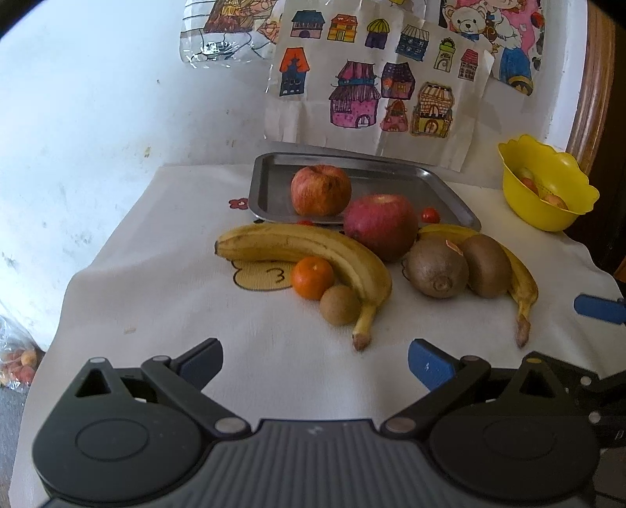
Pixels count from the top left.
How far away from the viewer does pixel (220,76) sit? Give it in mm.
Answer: Estimated at 348 millimetres.
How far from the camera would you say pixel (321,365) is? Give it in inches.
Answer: Estimated at 7.2 inches.
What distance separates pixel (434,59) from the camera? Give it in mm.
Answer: 355 millimetres.
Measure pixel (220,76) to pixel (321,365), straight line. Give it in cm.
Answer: That's roughly 42.0 centimetres.
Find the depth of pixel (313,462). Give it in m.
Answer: Estimated at 0.046 metres.
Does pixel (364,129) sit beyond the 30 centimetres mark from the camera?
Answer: Yes.
